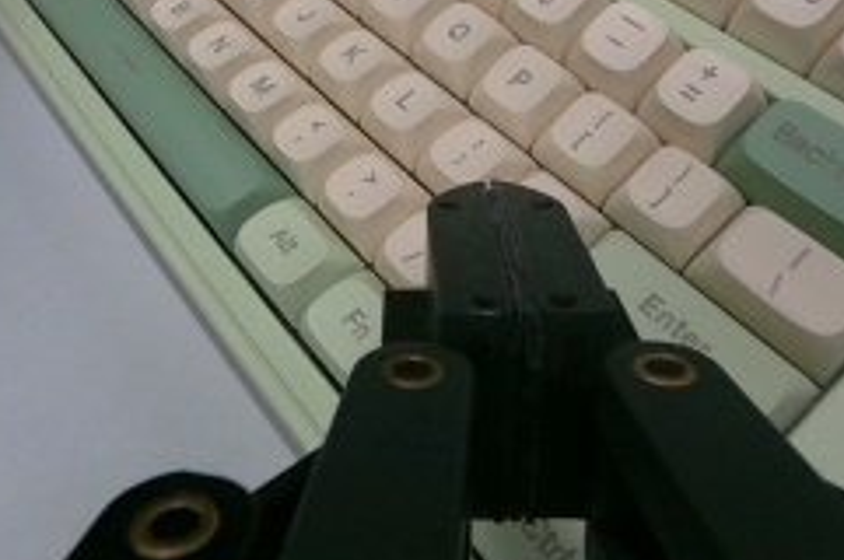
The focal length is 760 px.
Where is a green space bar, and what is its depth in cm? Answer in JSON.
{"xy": [229, 183], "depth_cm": 15.6}
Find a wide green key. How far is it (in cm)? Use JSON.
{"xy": [807, 169], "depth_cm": 12.6}
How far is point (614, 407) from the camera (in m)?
0.066
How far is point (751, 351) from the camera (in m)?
0.117
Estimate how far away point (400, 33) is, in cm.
16.9
